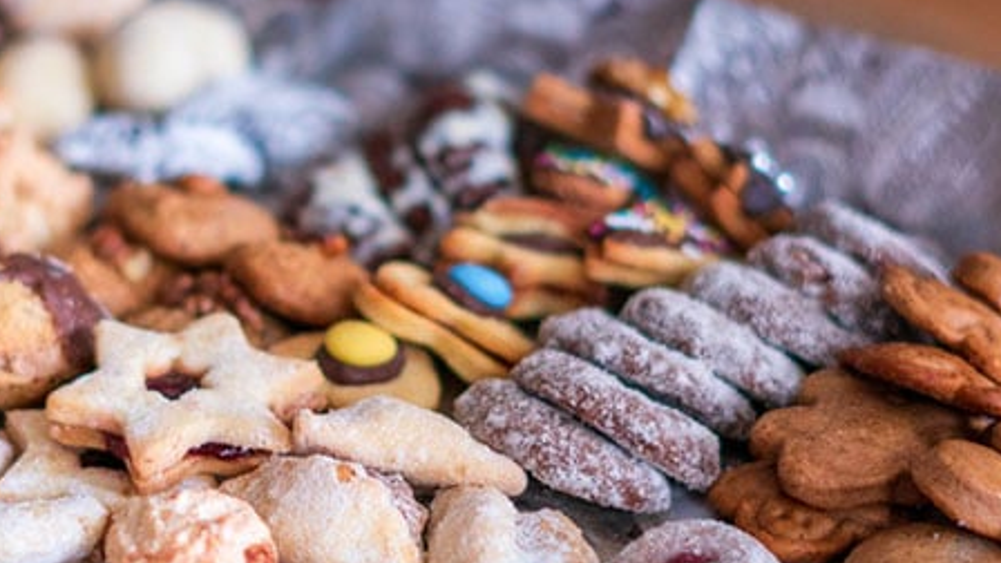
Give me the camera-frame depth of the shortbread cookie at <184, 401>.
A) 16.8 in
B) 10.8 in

A

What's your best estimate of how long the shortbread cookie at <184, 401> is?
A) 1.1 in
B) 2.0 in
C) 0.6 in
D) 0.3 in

B

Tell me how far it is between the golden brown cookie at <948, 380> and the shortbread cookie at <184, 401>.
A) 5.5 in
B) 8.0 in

A

